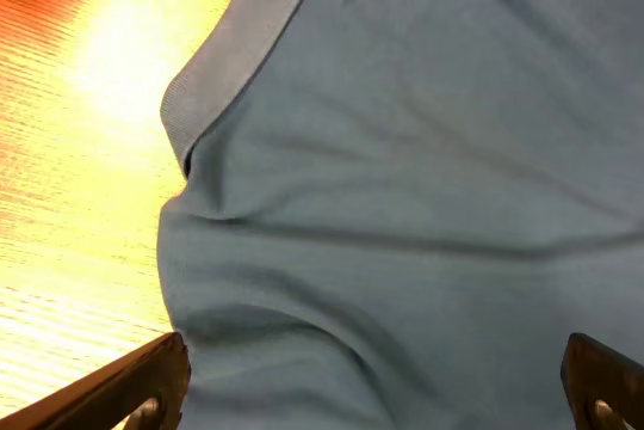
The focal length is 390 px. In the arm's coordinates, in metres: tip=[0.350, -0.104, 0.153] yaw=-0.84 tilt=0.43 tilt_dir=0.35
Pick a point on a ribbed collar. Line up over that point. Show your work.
Ribbed collar: at (224, 72)
Going straight down, the gripper lands at: (335, 250)
Error right in the picture ≈ -0.069 m
Error up in the picture ≈ 0.112 m
Picture right, in the arm's axes = (cos(yaw), sin(yaw)) = (cos(-0.84), sin(-0.84)) = (0.667, -0.745)
Picture up, in the arm's axes = (-sin(yaw), cos(yaw)) = (0.745, 0.667)
Move = error right × picture right + error up × picture up = -0.069 × (0.667, -0.745) + 0.112 × (0.745, 0.667) = (0.037, 0.126) m
Goal = tip + move = (0.350, -0.104) + (0.037, 0.126) = (0.387, 0.022) m
Distance to move = √(0.037² + 0.126²) = 0.131 m
Lined up to begin with (within 0.02 m)? 0.131 ≥ 0.02, so no
